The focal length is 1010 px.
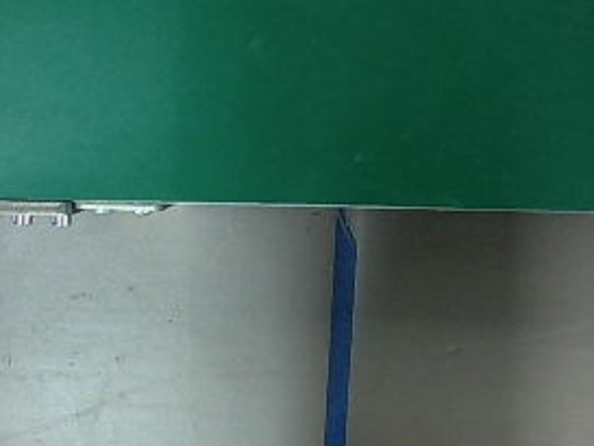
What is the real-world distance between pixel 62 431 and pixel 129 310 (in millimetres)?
65

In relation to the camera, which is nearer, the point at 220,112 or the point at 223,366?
the point at 220,112

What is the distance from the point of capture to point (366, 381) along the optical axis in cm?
45.9

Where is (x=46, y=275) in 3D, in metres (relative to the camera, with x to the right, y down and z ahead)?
(-0.112, 0.024, 0.452)

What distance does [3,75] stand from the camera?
0.374 metres

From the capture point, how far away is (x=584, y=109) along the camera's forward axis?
0.380 meters

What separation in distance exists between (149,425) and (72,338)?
0.174 feet

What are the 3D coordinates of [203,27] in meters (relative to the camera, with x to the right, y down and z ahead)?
(-0.034, -0.071, 0.375)

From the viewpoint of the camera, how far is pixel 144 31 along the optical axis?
0.374 m

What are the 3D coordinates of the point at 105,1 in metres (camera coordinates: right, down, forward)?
(-0.069, -0.080, 0.373)

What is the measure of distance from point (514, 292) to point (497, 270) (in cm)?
1.3

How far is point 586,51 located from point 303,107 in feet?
0.348

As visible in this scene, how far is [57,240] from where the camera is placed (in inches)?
17.76

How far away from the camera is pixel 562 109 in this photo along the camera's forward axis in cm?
38.0

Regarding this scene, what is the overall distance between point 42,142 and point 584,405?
268 millimetres

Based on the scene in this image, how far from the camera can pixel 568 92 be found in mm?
379

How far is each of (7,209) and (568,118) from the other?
0.695 feet

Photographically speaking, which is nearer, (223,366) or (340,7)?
(340,7)

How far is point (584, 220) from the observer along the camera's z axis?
455 mm

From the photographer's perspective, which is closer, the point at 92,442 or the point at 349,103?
the point at 349,103

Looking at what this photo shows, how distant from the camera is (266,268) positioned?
454mm
